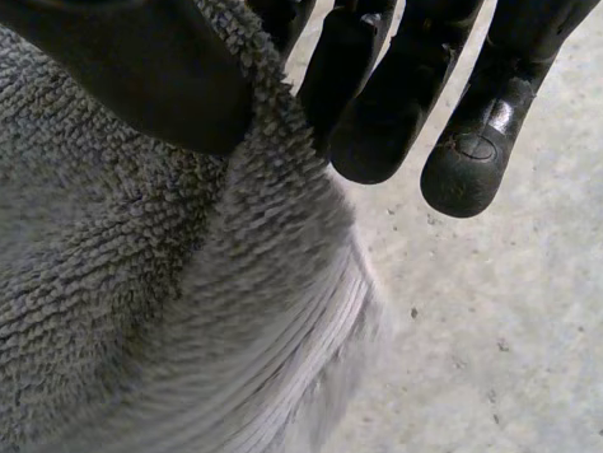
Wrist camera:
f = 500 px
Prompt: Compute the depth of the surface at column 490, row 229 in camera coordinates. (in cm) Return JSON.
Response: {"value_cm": 59.6}

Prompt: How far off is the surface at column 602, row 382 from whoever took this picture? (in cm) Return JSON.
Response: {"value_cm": 55.4}

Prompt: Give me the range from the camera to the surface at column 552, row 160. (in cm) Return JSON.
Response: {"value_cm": 62.0}

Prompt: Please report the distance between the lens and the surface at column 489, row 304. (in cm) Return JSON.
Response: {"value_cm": 57.1}

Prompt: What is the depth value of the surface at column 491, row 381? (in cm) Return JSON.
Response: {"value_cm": 55.3}

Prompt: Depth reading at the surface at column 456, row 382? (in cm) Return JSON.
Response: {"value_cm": 55.1}

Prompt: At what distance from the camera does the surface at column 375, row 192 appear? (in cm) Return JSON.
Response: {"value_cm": 60.9}

